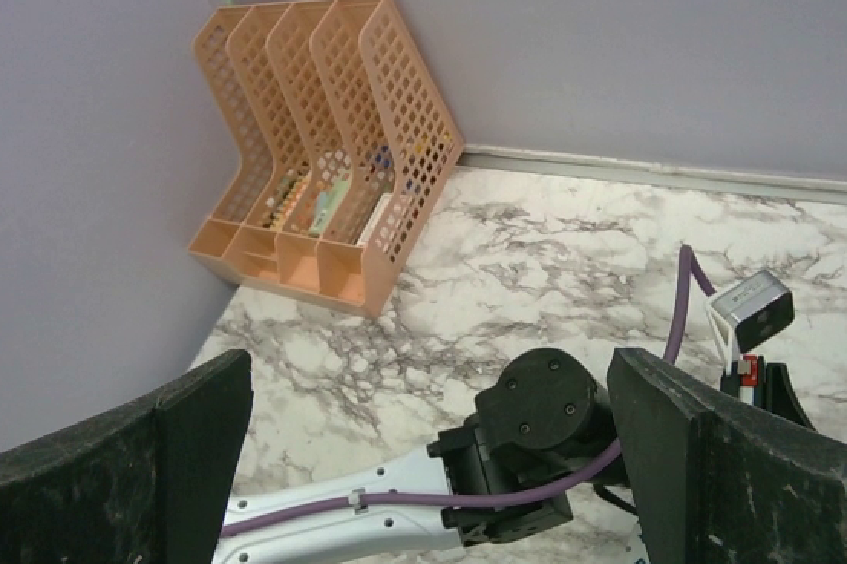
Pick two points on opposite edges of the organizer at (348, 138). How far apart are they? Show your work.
True size: about 36.1 cm
Opposite edges: (239, 152), (458, 156)
Size in pixels = sqrt((458 - 239)^2 + (156 - 152)^2) = 219 px
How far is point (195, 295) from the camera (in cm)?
95.9
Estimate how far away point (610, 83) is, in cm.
71.8
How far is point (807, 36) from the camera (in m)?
0.56
